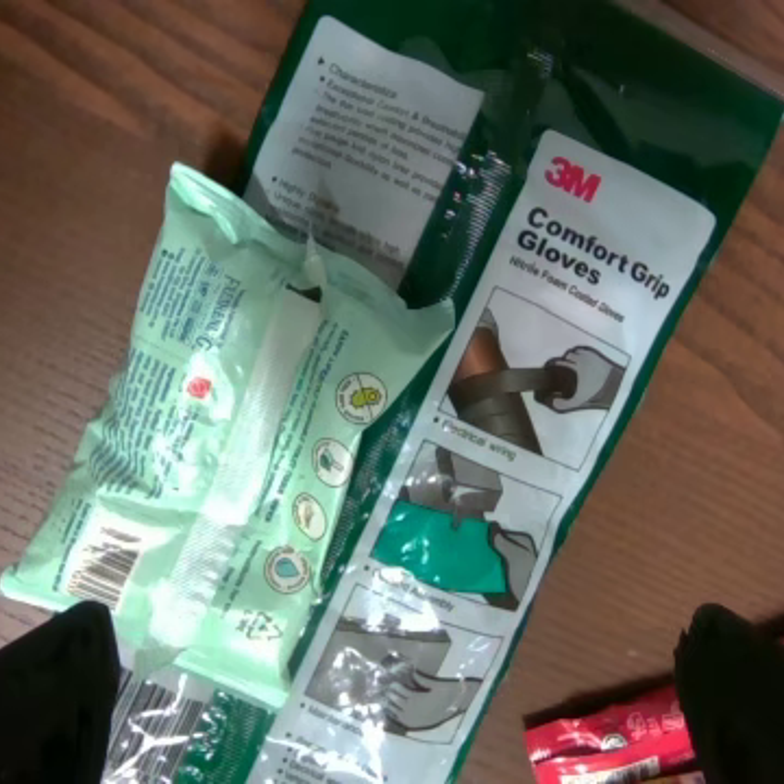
Q: Suppose the image is rotated so its left edge becomes the top edge. Would the barcode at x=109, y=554 be below or above the pale green wipes pack?
A: above
Q: Cropping away the upper part of the picture bit by bit, which of the pale green wipes pack or the barcode is the last to remain?
A: the barcode
Q: Would shifting the pale green wipes pack a little to the right in the picture bring it closer to the barcode there?
A: no
